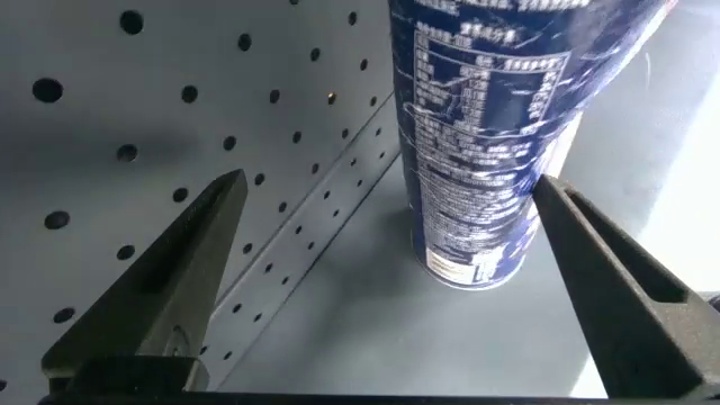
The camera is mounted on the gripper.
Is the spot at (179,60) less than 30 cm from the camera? Yes
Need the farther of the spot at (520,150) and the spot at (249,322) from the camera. The spot at (249,322)
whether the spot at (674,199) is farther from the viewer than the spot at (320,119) Yes
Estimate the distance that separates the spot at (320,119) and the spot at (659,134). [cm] 23.2 cm
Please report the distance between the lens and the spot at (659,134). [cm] 24.4 cm
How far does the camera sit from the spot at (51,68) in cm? 8.1 cm
